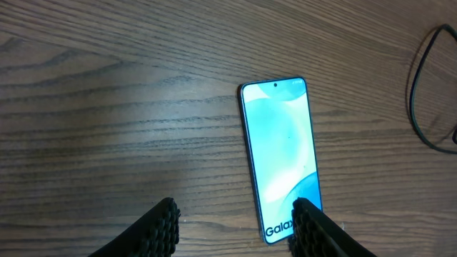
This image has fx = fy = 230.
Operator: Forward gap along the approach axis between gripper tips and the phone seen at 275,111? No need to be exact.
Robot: 14 centimetres
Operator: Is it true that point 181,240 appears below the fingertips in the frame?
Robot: yes
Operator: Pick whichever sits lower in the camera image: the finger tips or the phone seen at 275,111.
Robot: the finger tips
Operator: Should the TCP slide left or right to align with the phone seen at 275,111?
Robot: right
